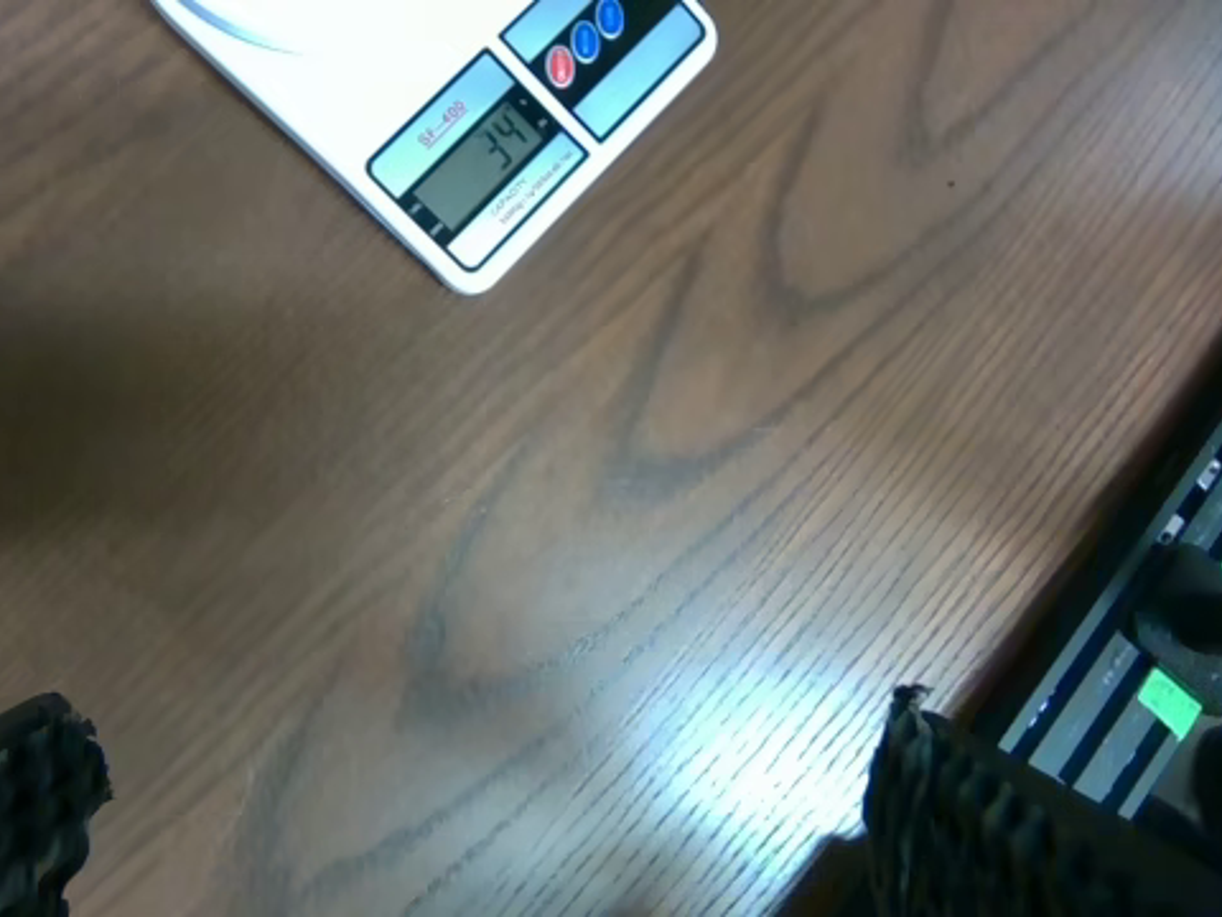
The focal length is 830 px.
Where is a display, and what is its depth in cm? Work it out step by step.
Location: (500, 143)
Opposite edges: (433, 211), (523, 121)
Apparent size = √((523 - 433)² + (211 - 121)²) = 127 px
Real size ≈ 4.9 cm
Distance from the camera = focal length · real size / apparent size = 830 · 4.9 / 127 = 32.0 cm
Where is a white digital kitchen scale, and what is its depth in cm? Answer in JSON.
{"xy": [467, 103], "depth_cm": 30.6}
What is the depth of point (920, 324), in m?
0.34
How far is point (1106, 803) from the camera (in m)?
0.31
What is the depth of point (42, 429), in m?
0.29
